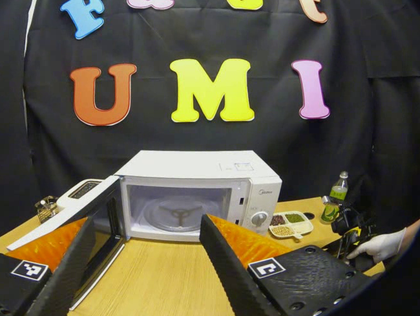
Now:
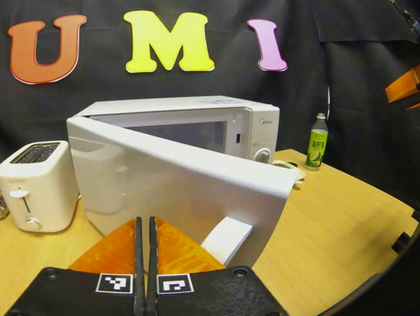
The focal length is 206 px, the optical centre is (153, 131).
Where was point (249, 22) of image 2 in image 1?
[293, 64]
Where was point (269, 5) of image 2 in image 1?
[314, 40]
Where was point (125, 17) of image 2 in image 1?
[171, 66]
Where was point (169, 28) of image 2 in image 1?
[212, 78]
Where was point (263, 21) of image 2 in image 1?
[307, 61]
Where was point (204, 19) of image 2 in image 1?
[247, 65]
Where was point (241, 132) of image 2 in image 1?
[244, 197]
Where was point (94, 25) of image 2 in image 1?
[144, 74]
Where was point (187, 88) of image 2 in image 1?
[227, 138]
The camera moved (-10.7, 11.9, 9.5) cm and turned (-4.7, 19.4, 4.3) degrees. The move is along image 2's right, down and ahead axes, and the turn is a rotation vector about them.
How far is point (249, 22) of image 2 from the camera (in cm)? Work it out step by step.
Same point in image 1: (293, 64)
Lens distortion: too large to triangulate
Depth ≈ 68.8 cm
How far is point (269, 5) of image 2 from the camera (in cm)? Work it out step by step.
Same point in image 1: (314, 40)
Lens distortion: too large to triangulate
Depth ≈ 68.8 cm
